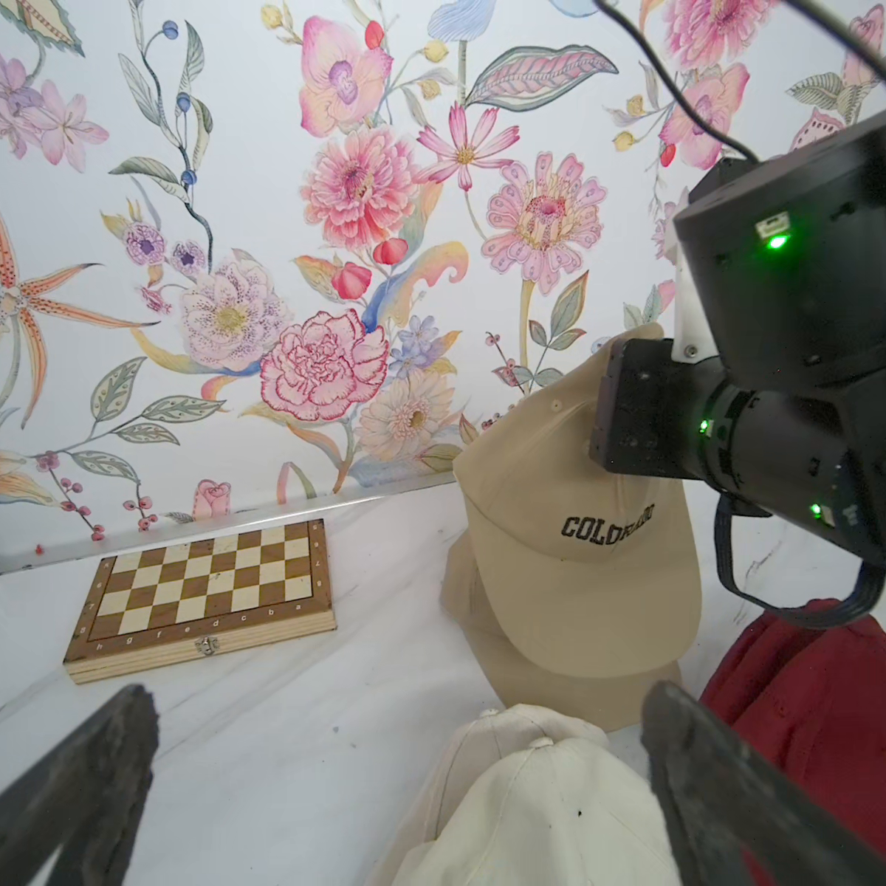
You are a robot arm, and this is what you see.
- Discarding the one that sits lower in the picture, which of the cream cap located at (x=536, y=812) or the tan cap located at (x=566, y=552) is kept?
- The tan cap
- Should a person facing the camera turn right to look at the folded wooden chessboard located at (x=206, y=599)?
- Yes
